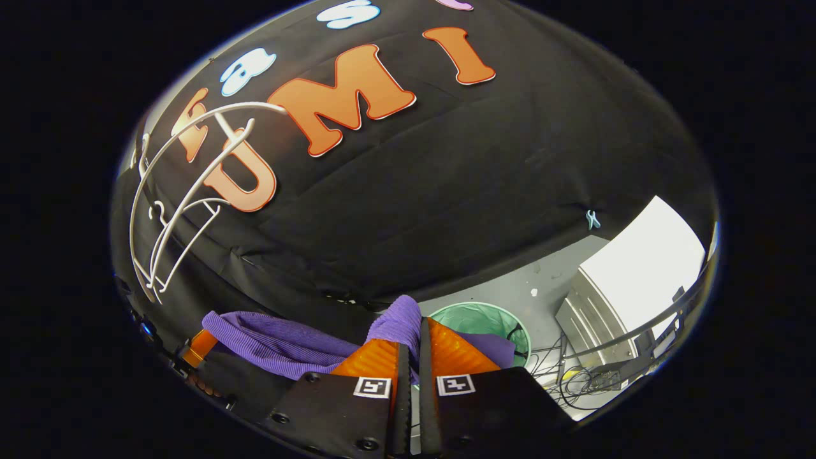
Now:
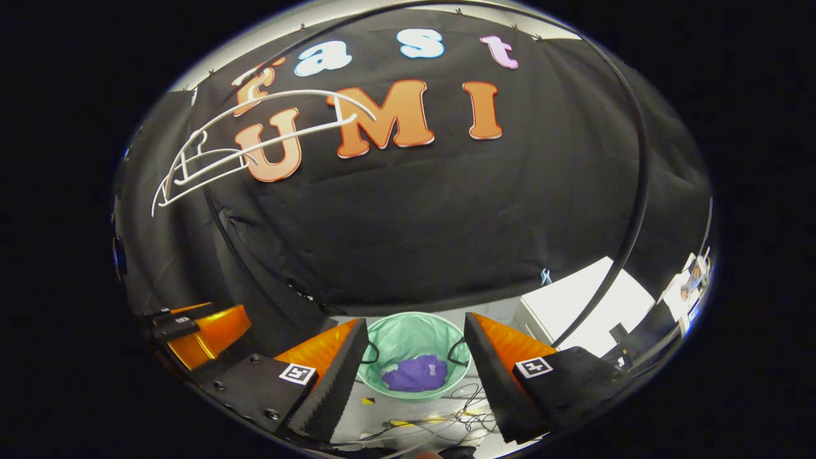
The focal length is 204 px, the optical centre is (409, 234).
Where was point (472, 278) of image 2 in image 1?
[515, 239]
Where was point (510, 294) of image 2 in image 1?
[560, 245]
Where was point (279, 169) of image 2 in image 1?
[259, 195]
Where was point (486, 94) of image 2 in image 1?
[456, 37]
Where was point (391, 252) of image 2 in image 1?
[418, 236]
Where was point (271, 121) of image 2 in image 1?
[226, 150]
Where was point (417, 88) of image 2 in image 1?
[368, 52]
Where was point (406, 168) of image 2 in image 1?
[398, 140]
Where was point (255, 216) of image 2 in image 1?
[266, 243]
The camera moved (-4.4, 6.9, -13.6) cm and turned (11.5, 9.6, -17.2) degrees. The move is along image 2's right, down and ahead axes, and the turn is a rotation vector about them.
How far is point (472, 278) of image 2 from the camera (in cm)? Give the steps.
Match in image 1: (515, 239)
Lens distortion: too large to triangulate
Estimated depth ≈ 111.7 cm
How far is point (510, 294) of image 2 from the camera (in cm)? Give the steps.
Match in image 1: (560, 245)
Lens distortion: too large to triangulate
Estimated depth ≈ 117.6 cm
